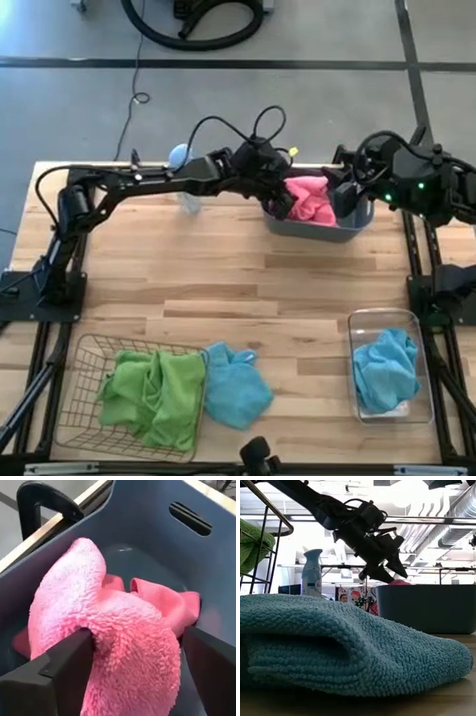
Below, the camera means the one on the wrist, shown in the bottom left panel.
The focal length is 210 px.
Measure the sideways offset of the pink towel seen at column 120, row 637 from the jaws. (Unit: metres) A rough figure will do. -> 0.01 left
